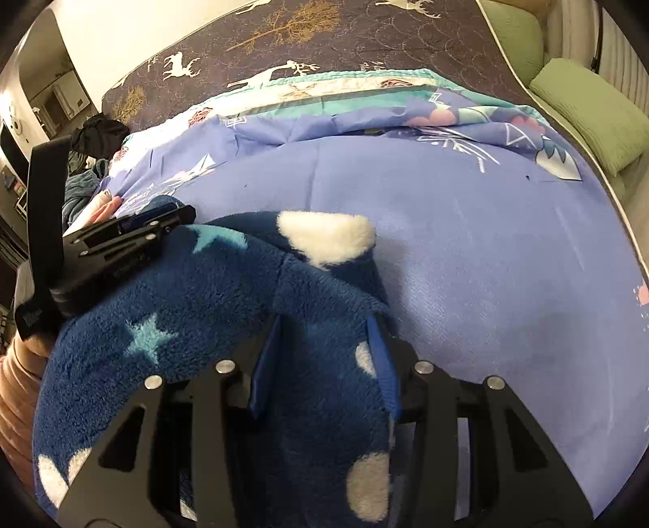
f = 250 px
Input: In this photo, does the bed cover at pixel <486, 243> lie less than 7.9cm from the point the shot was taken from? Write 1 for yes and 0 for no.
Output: 0
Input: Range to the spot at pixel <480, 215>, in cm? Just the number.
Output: 18
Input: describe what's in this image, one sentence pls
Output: Black gripper jaws are at a fluffy navy blue fabric with stars and white spots, over a bed spread with a periwinkle cover, with green cushions and a dark horse-patterned fabric beyond.
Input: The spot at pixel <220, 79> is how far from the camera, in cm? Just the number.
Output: 70
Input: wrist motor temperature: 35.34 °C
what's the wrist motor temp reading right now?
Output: 35.34 °C
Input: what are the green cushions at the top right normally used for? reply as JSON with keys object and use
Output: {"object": "green cushion", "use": "supporting the head or back when resting"}
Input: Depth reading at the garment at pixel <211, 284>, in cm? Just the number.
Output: 13
